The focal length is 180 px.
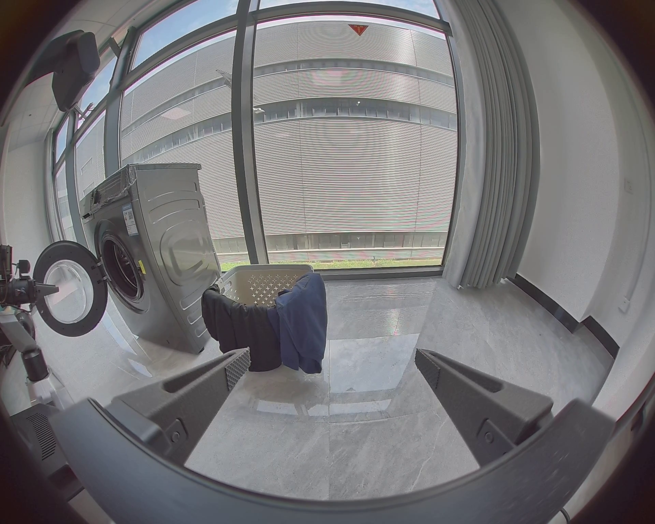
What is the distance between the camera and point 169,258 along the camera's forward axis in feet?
1.817

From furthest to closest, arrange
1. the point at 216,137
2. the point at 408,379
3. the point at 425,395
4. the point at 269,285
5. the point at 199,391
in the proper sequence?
the point at 216,137 > the point at 269,285 > the point at 408,379 > the point at 425,395 > the point at 199,391

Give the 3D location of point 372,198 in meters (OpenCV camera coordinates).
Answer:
(0.305, -0.432, 1.147)

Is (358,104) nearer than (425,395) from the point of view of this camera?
No

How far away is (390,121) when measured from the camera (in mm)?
921

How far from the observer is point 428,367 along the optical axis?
0.084 metres

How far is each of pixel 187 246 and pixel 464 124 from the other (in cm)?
180.1

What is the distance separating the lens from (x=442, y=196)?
1.130 meters

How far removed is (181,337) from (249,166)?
1004 mm

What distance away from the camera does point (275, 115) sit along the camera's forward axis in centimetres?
89.9

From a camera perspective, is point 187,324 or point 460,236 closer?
point 187,324

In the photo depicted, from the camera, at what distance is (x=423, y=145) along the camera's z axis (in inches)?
38.56

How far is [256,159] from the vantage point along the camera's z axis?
1025 mm

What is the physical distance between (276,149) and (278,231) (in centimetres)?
56.0

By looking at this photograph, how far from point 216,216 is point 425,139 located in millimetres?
1580

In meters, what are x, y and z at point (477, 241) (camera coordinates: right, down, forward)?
(0.968, -0.131, 0.935)

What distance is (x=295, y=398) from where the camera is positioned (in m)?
0.536

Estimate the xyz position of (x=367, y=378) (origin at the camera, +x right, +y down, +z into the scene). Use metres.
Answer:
(0.157, 0.456, 0.606)

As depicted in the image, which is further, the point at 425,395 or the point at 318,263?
the point at 318,263

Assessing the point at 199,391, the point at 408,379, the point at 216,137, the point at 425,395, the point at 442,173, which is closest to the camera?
the point at 199,391

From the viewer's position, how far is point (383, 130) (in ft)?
3.114

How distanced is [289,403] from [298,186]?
1.165m

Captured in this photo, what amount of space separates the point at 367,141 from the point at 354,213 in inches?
19.05
